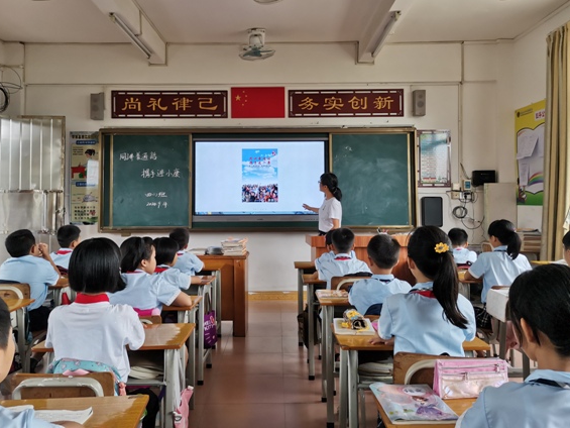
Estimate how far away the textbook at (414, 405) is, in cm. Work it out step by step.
Endpoints: (370, 385), (458, 418)
Physical size: about 27.3 cm
Size in the image = sqrt((458 - 370)^2 + (418 - 385)^2) = 94 px
Focal length: about 480 px
Distance from the camera = focal length * physical size / size in the image = 480 * 27.3 / 94 = 139.4 cm
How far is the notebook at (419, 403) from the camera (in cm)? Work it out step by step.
Endpoints: (369, 385), (458, 417)
Physical size: about 27.4 cm
Size in the image = sqrt((458 - 369)^2 + (417 - 385)^2) = 95 px
Distance from the camera = focal length * physical size / size in the image = 480 * 27.4 / 95 = 138.4 cm
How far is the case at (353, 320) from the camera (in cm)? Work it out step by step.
Endpoints: (345, 310), (365, 328)
Physical size: about 11.6 cm
Size in the image = sqrt((365 - 345)^2 + (328 - 310)^2) = 27 px
Distance from the camera = focal length * physical size / size in the image = 480 * 11.6 / 27 = 206.2 cm
